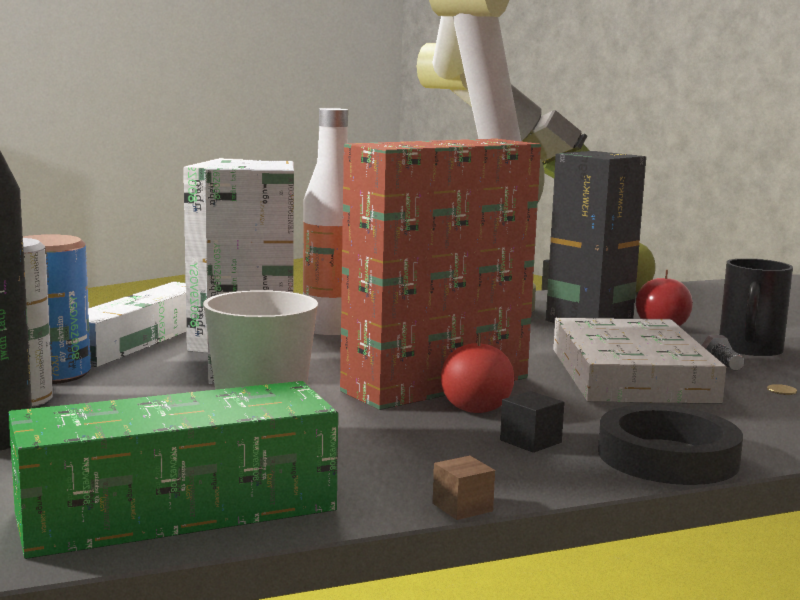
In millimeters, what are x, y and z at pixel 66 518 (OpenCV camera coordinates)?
(-193, 126, 612)

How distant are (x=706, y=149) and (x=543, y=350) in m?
3.07

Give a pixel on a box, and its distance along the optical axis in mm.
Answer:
[170,465], 630 mm

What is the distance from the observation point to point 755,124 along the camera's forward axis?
3.76m

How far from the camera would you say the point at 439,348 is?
90.3cm

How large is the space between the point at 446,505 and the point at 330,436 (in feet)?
0.29

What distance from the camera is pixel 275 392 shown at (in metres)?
0.70

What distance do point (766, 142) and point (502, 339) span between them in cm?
310.0

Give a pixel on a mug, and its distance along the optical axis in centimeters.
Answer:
(756,305), 102.9 centimeters

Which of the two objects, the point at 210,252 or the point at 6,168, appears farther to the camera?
the point at 210,252

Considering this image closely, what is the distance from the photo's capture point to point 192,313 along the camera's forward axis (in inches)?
40.20

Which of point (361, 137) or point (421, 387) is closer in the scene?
point (421, 387)

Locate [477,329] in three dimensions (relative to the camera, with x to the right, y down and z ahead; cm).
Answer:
(6.8, 2.6, 92.5)

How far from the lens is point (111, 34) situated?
3.98 meters

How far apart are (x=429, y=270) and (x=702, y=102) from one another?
3.29m

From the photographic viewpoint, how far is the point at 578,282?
3.774 feet

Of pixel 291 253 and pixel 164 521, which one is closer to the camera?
pixel 164 521

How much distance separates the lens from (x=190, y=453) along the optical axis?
63.4 centimetres

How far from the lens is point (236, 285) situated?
0.92m
